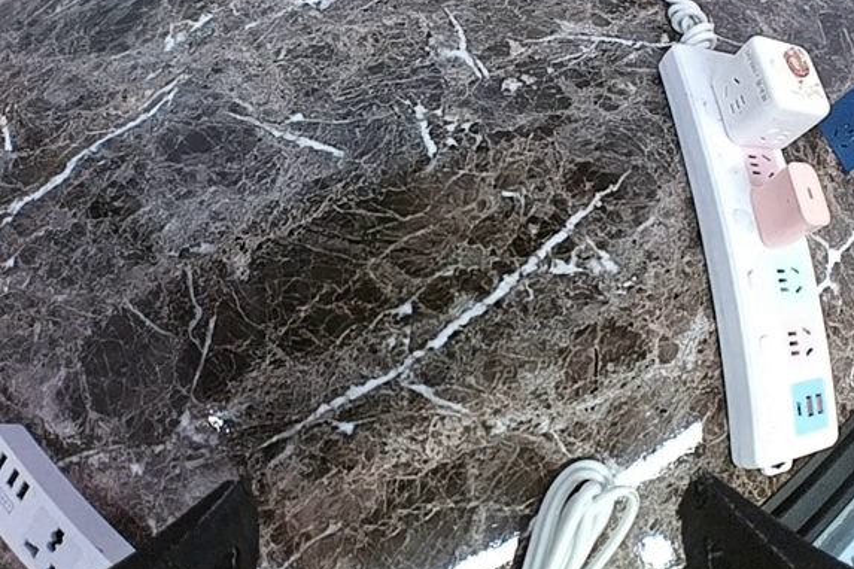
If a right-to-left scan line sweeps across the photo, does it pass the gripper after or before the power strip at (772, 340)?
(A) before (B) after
B
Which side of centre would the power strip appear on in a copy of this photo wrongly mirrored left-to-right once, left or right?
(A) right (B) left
B
